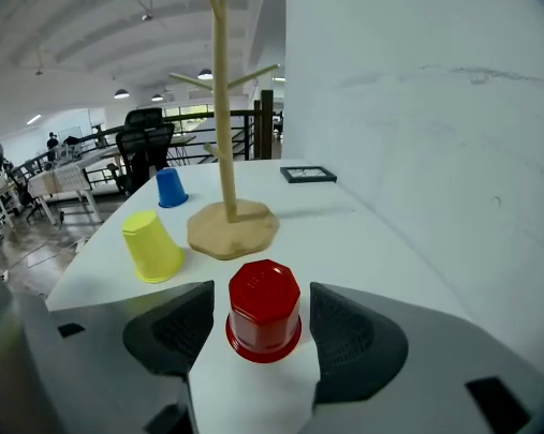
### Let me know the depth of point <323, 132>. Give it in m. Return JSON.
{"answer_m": 0.500}

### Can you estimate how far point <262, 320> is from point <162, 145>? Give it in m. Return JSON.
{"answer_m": 1.616}

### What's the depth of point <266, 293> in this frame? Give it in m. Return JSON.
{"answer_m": 0.102}

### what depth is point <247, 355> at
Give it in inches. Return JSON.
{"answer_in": 4.6}

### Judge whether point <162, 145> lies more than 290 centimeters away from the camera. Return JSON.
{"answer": false}

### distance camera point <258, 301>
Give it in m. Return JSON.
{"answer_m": 0.098}

